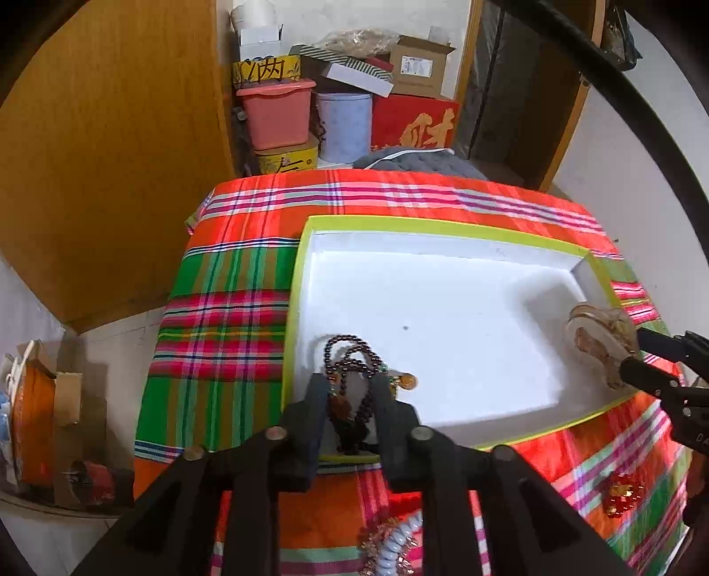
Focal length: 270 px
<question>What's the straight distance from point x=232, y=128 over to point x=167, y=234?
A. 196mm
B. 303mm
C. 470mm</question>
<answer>B</answer>
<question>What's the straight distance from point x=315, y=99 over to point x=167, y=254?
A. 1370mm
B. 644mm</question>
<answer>B</answer>
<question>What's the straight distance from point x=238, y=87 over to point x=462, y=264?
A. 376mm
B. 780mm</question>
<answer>B</answer>
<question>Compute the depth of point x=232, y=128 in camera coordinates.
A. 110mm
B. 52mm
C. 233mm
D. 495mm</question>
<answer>D</answer>
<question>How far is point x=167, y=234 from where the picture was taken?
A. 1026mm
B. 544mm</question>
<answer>B</answer>
